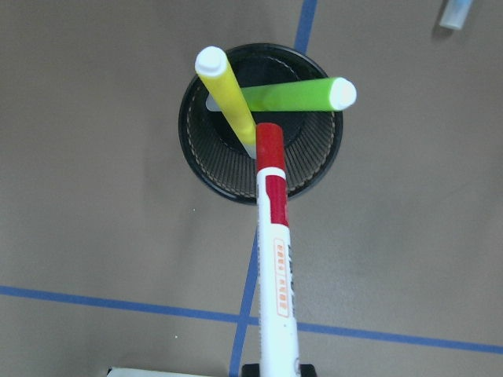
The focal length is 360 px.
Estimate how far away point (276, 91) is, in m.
0.210
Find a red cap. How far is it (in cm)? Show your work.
Location: (269, 133)
Edges: (256, 146), (283, 146)
Size in pixels = 283 - 256 = 27 px
Real size: about 1.3 cm
Distance from the camera = focal length * real size / size in pixels = 360 * 1.3 / 27 = 17.3 cm
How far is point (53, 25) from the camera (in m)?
0.267
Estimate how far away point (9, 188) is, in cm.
31.0
